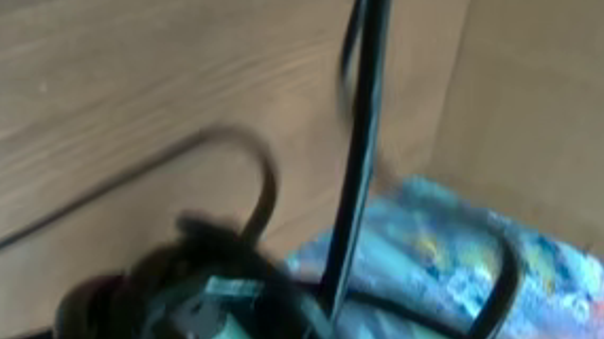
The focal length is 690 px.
Prompt: Of the surface at column 340, row 181 and the surface at column 3, row 159, which has the smaller depth?
Response: The surface at column 3, row 159.

Prompt: what's the real distance the surface at column 340, row 181 to the surface at column 3, row 159
Response: 444 mm.

Prompt: depth check: the surface at column 265, row 79 vs the surface at column 539, row 130, which is farther
Response: The surface at column 539, row 130.

